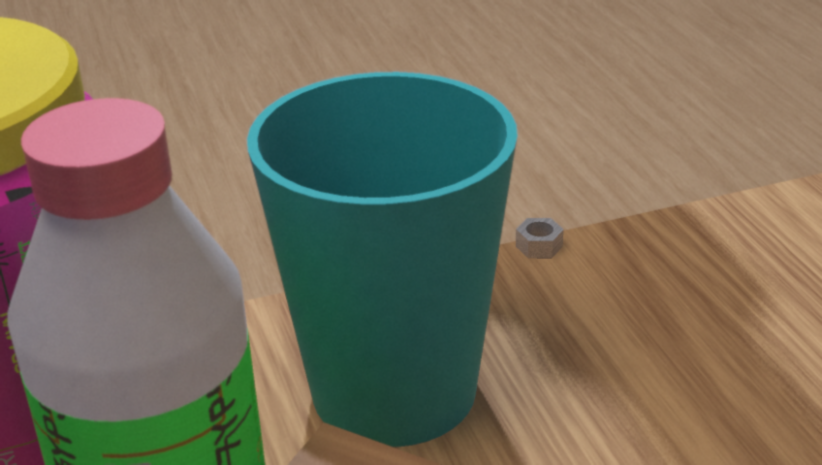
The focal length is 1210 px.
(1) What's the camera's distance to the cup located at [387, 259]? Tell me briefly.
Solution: Around 0.332 m.
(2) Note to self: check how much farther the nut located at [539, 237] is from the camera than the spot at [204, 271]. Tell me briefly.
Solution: Around 0.193 m deeper.
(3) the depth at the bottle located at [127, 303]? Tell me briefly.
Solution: It's roughly 0.260 m from the lens.
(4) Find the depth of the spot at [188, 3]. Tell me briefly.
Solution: It's 2.397 m away.
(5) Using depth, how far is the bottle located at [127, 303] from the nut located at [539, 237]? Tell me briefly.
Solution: Just about 0.233 m.
